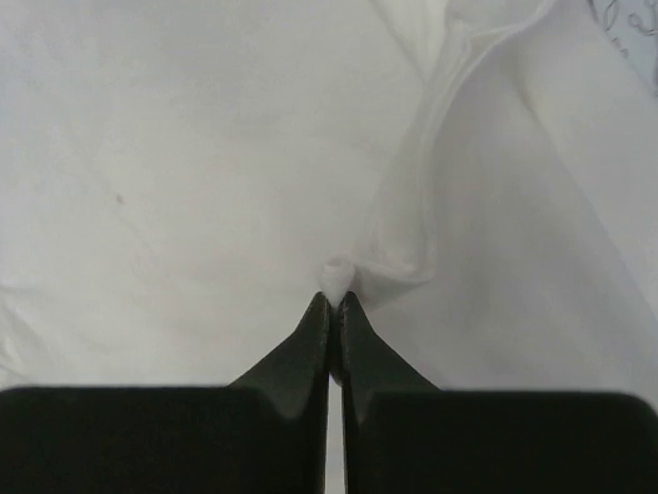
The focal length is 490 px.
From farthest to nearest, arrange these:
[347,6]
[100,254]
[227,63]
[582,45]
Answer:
[100,254], [227,63], [347,6], [582,45]

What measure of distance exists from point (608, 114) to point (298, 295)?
6.05 inches

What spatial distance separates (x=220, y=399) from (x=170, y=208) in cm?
23.6

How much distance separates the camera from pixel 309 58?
224 mm

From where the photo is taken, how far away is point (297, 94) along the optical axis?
228mm

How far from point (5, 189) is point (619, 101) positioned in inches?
12.71

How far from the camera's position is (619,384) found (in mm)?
191

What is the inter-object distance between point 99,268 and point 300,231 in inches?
4.80

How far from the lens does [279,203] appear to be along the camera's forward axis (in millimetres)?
236

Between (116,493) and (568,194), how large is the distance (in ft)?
0.66

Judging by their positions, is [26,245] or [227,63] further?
[26,245]

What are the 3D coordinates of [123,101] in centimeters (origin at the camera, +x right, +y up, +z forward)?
(-10.9, 7.7, 25.9)

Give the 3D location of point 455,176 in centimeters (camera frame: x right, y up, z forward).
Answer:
(5.4, 3.0, 20.8)

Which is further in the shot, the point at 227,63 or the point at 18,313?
the point at 18,313

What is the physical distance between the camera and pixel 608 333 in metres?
0.19

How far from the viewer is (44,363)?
0.29m

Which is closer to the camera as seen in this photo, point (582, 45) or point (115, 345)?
point (582, 45)

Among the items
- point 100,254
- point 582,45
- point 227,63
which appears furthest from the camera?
point 100,254

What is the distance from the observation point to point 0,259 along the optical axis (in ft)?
0.97

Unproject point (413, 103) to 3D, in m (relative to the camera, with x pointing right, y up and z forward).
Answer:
(0.037, 0.062, 0.211)

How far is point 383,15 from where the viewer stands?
0.694 ft

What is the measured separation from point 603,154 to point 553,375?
0.299 ft

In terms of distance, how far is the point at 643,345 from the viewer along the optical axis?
0.616ft
